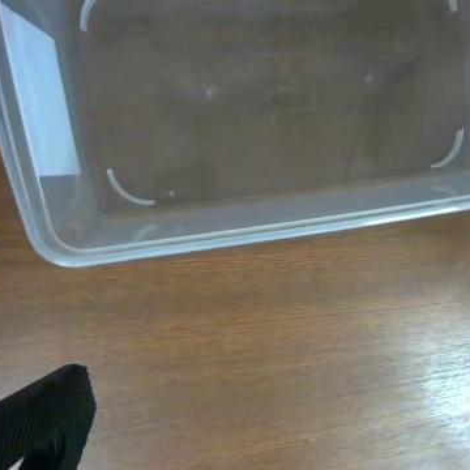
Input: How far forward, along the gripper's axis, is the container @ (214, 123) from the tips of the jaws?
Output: In the gripper's forward direction, the gap from the tips to the container @ (214, 123) measures 239 mm.
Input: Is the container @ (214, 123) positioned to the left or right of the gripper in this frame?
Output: Horizontally, the container @ (214, 123) is offset from the gripper to the left.
